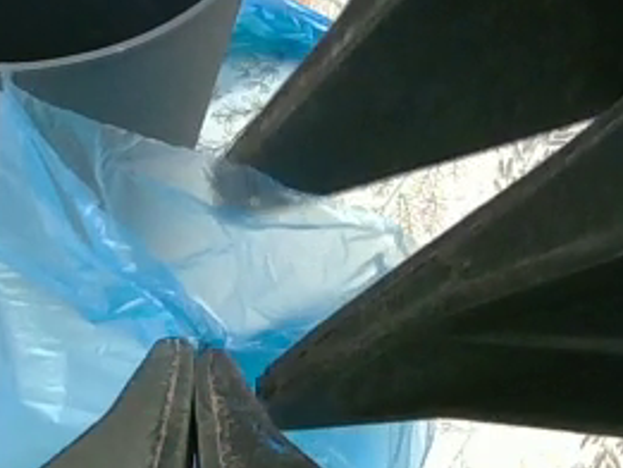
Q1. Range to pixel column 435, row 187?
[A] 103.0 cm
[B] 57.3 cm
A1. [B] 57.3 cm

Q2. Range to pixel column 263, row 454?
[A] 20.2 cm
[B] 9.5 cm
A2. [B] 9.5 cm

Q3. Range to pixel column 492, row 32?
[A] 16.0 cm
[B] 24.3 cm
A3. [A] 16.0 cm

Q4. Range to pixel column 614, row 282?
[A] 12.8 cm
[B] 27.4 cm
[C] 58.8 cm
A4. [A] 12.8 cm

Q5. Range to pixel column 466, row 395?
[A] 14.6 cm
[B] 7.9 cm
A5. [A] 14.6 cm

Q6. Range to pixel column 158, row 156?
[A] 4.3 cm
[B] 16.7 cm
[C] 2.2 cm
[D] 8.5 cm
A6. [B] 16.7 cm

